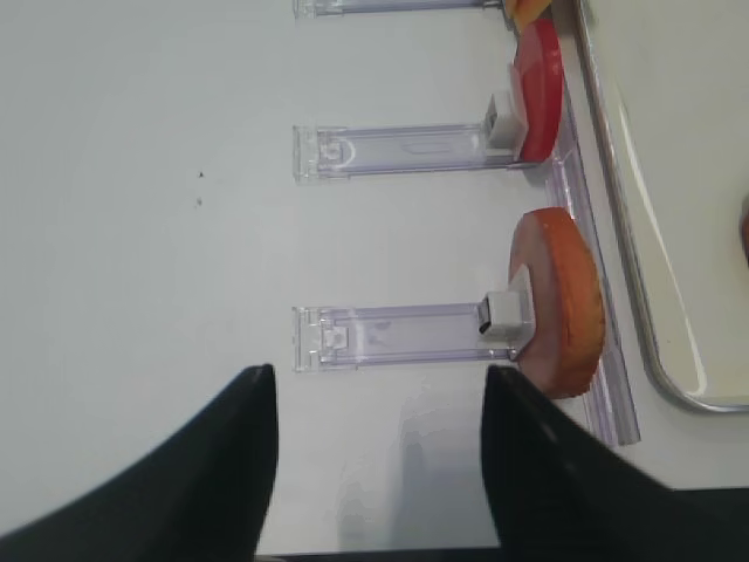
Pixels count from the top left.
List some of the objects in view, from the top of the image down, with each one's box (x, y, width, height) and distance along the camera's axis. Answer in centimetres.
red round disc: [514, 19, 50, 143]; 32.3 cm
clear plastic rail: [547, 91, 93, 354]; 31.8 cm
clear plastic rail: [294, 123, 228, 58]; 38.7 cm
orange round disc: [509, 207, 96, 191]; 25.0 cm
clear plastic rail: [295, 303, 215, 68]; 33.9 cm

